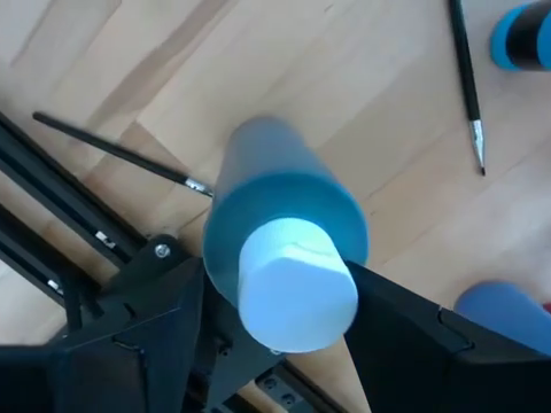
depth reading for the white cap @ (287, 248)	8 centimeters.
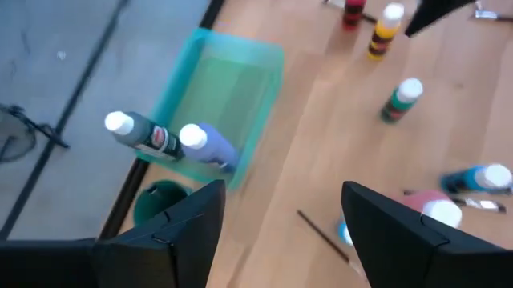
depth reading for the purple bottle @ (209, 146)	33 centimeters.
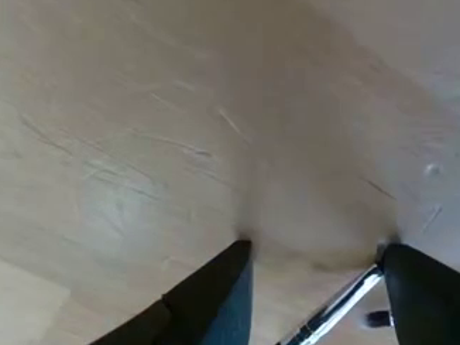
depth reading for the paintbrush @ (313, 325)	12 centimeters.
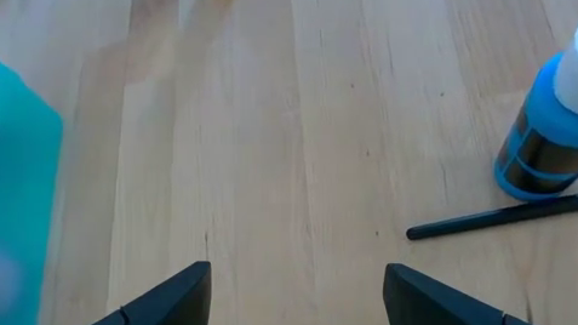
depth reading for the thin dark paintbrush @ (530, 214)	18 centimeters.
